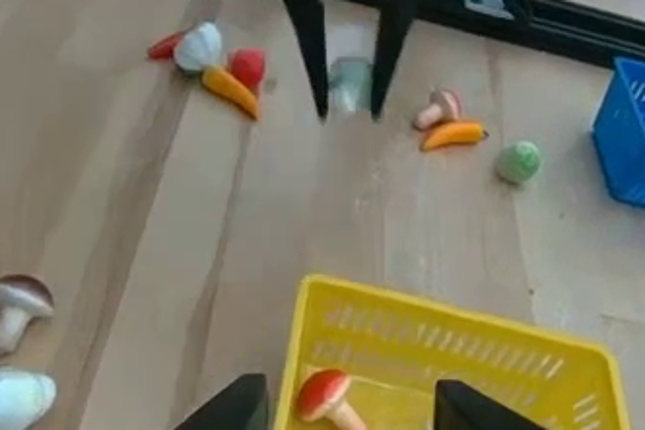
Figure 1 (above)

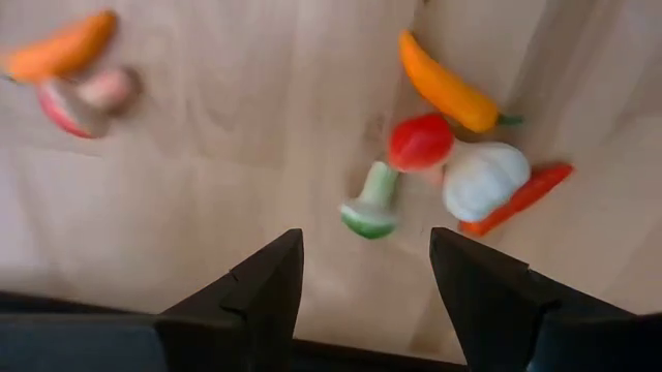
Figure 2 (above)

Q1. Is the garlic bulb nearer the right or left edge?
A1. right

